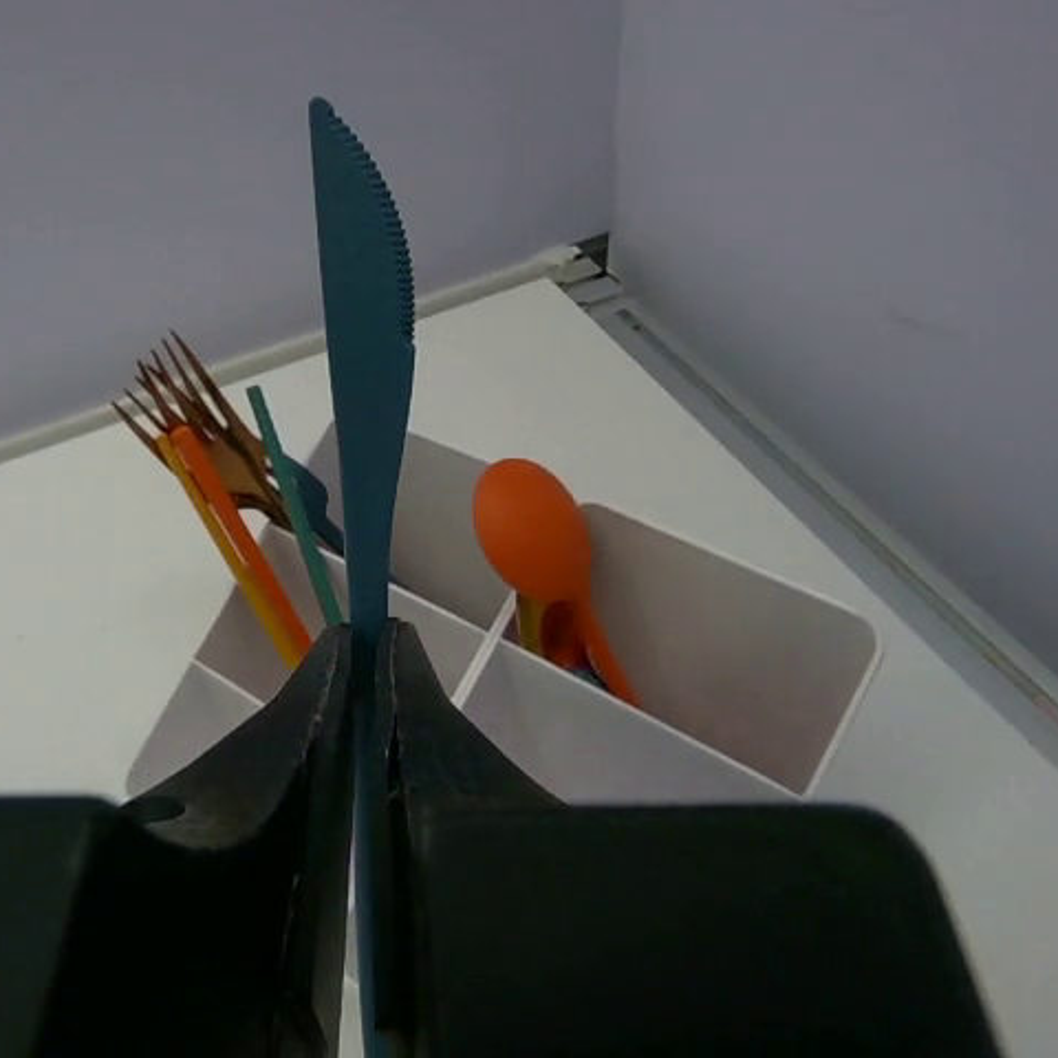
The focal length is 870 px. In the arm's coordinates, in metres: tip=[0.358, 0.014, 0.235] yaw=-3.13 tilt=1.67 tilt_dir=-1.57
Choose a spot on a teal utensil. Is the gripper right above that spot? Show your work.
Teal utensil: pixel (281, 463)
Where the gripper would land: (492, 1028)
Gap right in the picture ≈ -0.048 m
Gap up in the picture ≈ 0.141 m
Picture right, in the arm's axes = (cos(yaw), sin(yaw)) = (cos(-3.13), sin(-3.13)) = (-1.000, -0.012)
Picture up, in the arm's axes = (-sin(yaw), cos(yaw)) = (0.012, -1.000)
Move = gap right × picture right + gap up × picture up = -0.048 × (-1.000, -0.012) + 0.141 × (0.012, -1.000) = (0.050, -0.140) m
Target = tip + move = (0.358, 0.014) + (0.050, -0.140) = (0.408, -0.126) m
Distance to move = √(0.050² + (-0.140)²) = 0.149 m
Lined up (within 0.02 m)? 0.149 ≥ 0.02, so no
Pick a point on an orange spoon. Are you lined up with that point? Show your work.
Orange spoon: pixel (532, 527)
Where the gripper would land: (492, 1028)
Gap right in the picture ≈ 0.033 m
Gap up in the picture ≈ 0.088 m
Picture right, in the arm's axes = (cos(yaw), sin(yaw)) = (cos(-3.13), sin(-3.13)) = (-1.000, -0.012)
Picture up, in the arm's axes = (-sin(yaw), cos(yaw)) = (0.012, -1.000)
Move = gap right × picture right + gap up × picture up = 0.033 × (-1.000, -0.012) + 0.088 × (0.012, -1.000) = (-0.032, -0.088) m
Target = tip + move = (0.358, 0.014) + (-0.032, -0.088) = (0.326, -0.074) m
Distance to move = √((-0.032)² + (-0.088)²) = 0.094 m
Lined up (within 0.02 m)? 0.094 ≥ 0.02, so no
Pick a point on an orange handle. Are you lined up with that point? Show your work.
Orange handle: pixel (184, 439)
Where the gripper would land: (492, 1028)
Gap right in the picture ≈ -0.074 m
Gap up in the picture ≈ 0.133 m
Picture right, in the arm's axes = (cos(yaw), sin(yaw)) = (cos(-3.13), sin(-3.13)) = (-1.000, -0.012)
Picture up, in the arm's axes = (-sin(yaw), cos(yaw)) = (0.012, -1.000)
Move = gap right × picture right + gap up × picture up = -0.074 × (-1.000, -0.012) + 0.133 × (0.012, -1.000) = (0.076, -0.132) m
Target = tip + move = (0.358, 0.014) + (0.076, -0.132) = (0.434, -0.118) m
Distance to move = √(0.076² + (-0.132)²) = 0.152 m
Lined up (within 0.02 m)? 0.152 ≥ 0.02, so no
